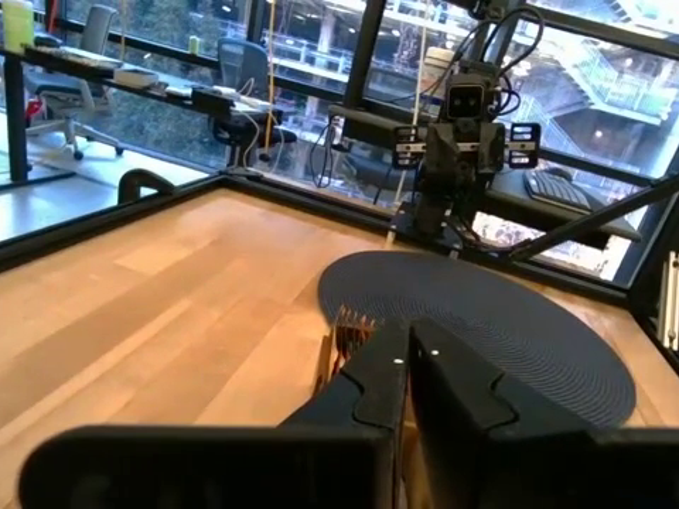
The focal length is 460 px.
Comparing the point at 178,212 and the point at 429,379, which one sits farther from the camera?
the point at 178,212

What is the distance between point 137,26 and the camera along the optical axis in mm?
3732

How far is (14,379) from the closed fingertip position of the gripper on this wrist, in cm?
32.5

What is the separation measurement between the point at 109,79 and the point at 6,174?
1.436 m

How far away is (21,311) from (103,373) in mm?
107

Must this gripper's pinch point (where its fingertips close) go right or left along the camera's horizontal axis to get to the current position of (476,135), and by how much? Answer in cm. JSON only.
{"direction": "right", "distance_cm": 15.4}

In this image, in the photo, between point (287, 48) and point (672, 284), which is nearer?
point (672, 284)

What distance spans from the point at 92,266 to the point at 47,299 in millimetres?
72

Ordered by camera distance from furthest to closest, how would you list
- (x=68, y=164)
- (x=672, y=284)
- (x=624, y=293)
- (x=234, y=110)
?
(x=68, y=164), (x=234, y=110), (x=624, y=293), (x=672, y=284)

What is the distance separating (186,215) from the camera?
0.663 meters

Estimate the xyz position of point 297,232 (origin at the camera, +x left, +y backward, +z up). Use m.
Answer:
(0.062, -0.706, 0.033)

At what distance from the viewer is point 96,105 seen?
12.148 feet

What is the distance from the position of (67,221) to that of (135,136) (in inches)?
146.54

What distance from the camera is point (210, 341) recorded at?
0.407 meters

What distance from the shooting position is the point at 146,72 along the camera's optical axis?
7.304ft

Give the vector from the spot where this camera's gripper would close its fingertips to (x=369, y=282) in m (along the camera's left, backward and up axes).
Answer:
(-0.024, -0.482, -0.015)

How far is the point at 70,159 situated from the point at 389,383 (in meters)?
4.076

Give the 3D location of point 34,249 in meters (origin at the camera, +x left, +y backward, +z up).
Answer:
(0.301, -0.467, 0.005)

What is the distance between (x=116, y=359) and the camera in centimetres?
36.1

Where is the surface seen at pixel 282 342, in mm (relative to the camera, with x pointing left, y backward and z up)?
(53, -431, -83)

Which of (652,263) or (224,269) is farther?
(652,263)

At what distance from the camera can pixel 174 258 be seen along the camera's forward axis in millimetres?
536

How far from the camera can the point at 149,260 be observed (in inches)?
20.30

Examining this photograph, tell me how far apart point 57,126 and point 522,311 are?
396.3cm

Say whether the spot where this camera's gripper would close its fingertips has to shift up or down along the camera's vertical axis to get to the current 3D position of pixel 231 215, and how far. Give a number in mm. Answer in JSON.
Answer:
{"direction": "up", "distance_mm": 79}

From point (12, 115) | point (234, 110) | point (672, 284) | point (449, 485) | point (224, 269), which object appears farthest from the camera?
point (12, 115)

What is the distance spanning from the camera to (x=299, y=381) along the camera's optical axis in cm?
38.4
